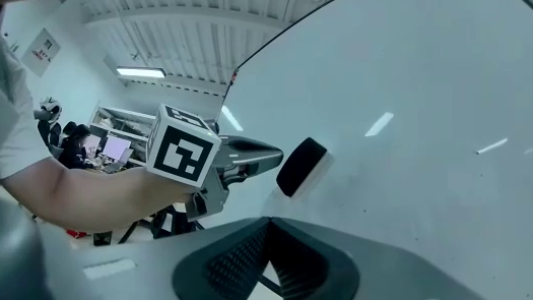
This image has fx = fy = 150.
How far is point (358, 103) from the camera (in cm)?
26.8
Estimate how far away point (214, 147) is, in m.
0.161
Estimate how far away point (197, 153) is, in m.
0.154
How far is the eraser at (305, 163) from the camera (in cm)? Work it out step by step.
Physical size ≈ 11.5 cm
Endpoints: (284, 193), (320, 144)
Apparent size = √((320 − 284)² + (193 − 144)²) = 61 px
Distance from the camera = focal length × physical size / apparent size = 150 × 11.5 / 61 = 28.3 cm
